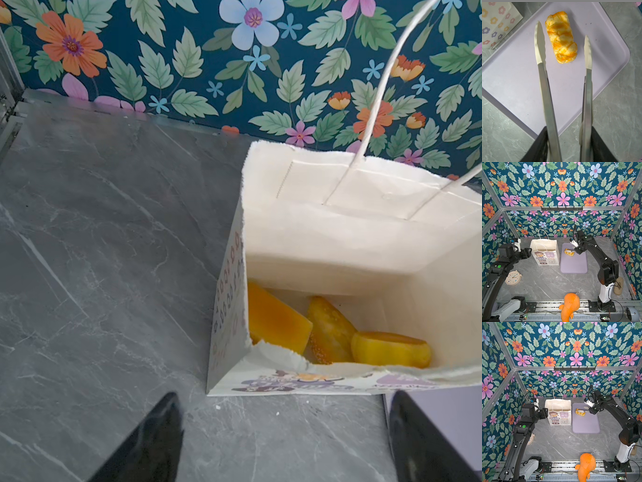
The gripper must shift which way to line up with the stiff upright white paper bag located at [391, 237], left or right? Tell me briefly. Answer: Right, I think.
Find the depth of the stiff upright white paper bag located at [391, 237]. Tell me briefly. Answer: Close to 283 millimetres.
